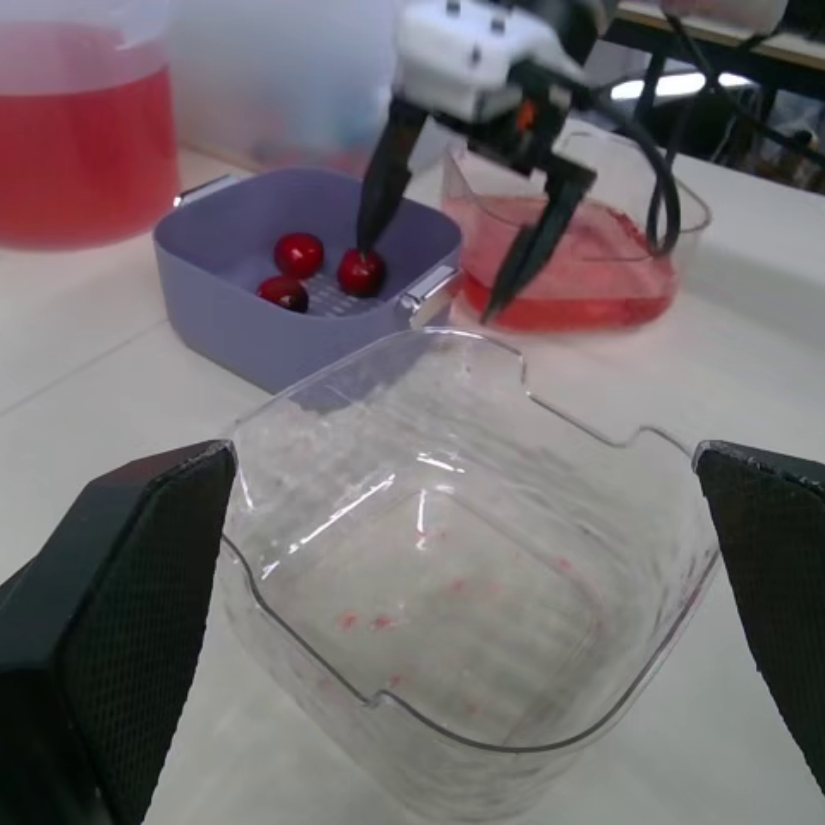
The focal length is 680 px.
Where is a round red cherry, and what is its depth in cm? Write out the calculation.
Position in the image: (299, 253)
Opposite edges: (275, 256), (323, 256)
Size in the image = 323 - 275 = 48 px
Real size ≈ 3.0 cm
Depth = focal length × real size / size in the image = 680 × 3.0 / 48 = 42.5 cm
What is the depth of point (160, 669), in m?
0.07
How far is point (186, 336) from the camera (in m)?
0.38
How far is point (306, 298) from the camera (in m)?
0.40
